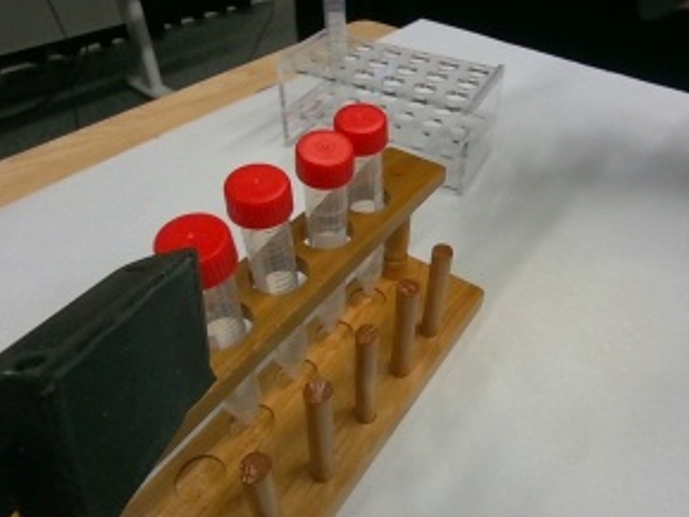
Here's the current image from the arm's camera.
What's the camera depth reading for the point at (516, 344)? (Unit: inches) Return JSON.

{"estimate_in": 11.0}

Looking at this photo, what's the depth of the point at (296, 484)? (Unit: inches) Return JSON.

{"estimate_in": 8.3}

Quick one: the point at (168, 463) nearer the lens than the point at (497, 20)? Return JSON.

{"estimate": true}

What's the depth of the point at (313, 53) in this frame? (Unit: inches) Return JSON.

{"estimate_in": 15.8}

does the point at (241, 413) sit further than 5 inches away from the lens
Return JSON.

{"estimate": true}

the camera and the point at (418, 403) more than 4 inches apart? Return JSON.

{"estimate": true}

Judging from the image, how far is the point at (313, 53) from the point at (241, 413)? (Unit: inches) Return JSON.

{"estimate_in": 11.2}

